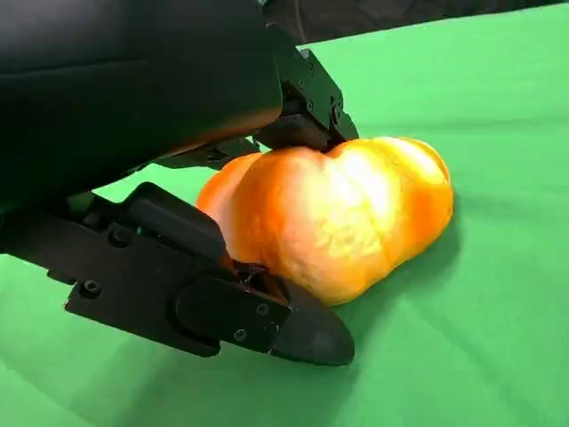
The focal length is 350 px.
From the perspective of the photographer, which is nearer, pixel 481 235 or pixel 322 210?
pixel 322 210

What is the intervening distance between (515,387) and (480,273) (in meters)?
0.04

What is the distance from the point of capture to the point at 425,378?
0.10m

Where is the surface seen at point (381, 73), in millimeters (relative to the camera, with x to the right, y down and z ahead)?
(86, -131, 323)

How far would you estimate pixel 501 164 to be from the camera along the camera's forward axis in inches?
6.42

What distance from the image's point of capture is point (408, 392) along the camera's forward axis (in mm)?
99

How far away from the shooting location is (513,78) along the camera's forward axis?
0.23 metres

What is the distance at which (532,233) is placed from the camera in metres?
0.13

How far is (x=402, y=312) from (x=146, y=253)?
0.279 ft

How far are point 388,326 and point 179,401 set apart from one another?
7.6 centimetres

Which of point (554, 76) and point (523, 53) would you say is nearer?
point (554, 76)

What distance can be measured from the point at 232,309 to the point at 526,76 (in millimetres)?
255

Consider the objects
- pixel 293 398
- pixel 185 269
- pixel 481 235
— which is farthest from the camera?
pixel 481 235

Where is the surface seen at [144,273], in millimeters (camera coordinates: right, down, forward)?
(-33, 13, 79)

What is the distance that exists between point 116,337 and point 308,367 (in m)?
0.09

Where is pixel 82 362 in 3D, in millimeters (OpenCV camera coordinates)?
(-87, 62, 146)

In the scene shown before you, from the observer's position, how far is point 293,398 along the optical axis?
10.8 centimetres

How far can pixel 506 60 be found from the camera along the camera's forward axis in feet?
0.87

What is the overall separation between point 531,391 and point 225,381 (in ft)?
0.30

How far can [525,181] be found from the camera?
149 millimetres

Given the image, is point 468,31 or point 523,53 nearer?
point 523,53

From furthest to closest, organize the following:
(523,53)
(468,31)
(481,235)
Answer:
(468,31) > (523,53) > (481,235)

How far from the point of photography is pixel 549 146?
163 mm
